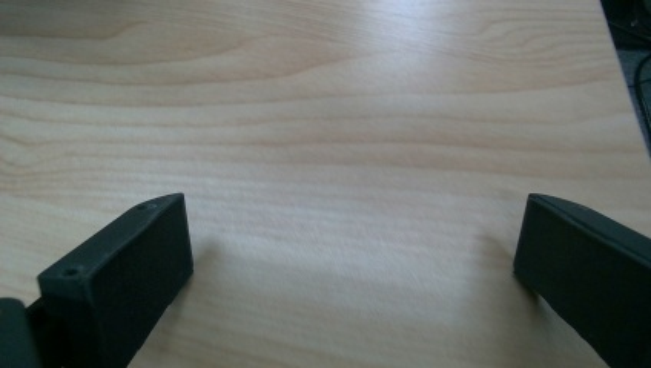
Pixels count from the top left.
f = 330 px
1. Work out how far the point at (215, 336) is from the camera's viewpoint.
~89 millimeters
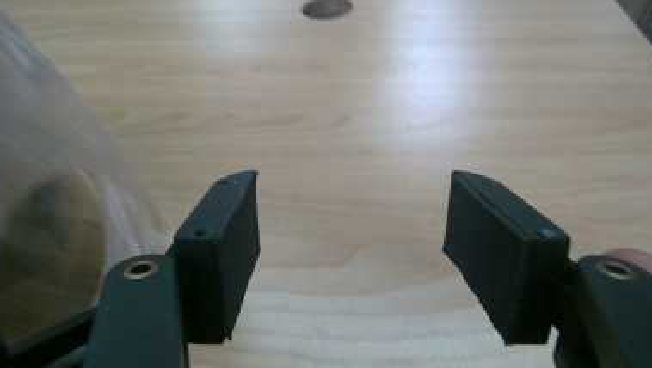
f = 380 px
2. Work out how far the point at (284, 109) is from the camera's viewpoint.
~261 millimeters
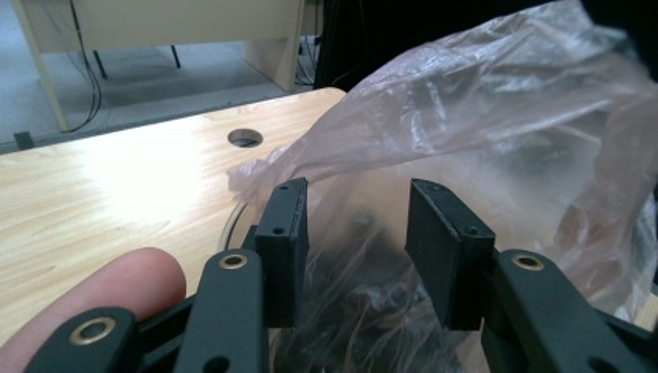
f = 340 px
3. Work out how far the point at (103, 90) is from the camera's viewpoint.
~1671 millimeters
